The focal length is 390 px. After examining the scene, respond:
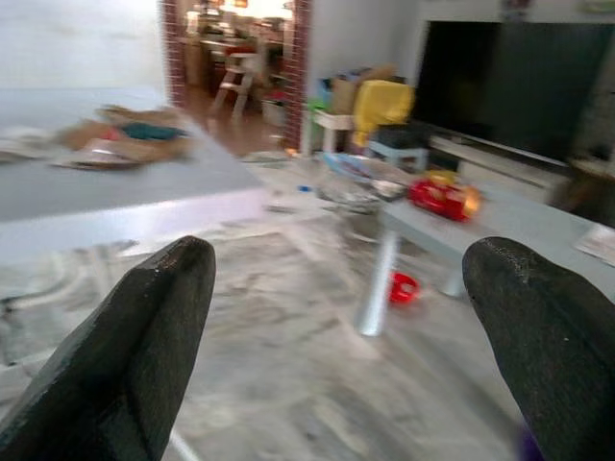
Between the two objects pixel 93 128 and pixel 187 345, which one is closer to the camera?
pixel 187 345

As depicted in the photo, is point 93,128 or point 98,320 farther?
point 93,128

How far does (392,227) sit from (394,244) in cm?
7.1

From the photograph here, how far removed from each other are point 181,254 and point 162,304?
2.0 cm

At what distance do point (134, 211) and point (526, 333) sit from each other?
422 mm

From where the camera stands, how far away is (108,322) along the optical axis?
63mm

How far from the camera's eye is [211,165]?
0.56m

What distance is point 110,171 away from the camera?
1.684ft

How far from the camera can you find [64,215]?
401 millimetres

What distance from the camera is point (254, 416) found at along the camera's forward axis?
3.262ft

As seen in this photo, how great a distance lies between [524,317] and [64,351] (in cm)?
8.2

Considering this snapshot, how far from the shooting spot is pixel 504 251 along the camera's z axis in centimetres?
8.8

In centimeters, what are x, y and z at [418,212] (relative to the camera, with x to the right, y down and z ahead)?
(30.7, -3.7, 106.7)

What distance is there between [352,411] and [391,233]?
0.48m

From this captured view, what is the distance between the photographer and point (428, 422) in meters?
1.00

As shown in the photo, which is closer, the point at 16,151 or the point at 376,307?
the point at 16,151

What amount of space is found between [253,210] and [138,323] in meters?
0.45

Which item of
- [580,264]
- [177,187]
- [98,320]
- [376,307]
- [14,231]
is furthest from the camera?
[376,307]

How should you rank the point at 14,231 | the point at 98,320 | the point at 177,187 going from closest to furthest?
the point at 98,320 < the point at 14,231 < the point at 177,187

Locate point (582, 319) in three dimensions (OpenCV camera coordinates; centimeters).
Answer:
(4.6, 1.5, 6.4)

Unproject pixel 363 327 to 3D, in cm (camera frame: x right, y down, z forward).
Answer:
(18.5, 32.2, 125.1)

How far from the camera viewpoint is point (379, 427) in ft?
3.22

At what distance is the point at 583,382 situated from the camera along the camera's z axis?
0.205ft
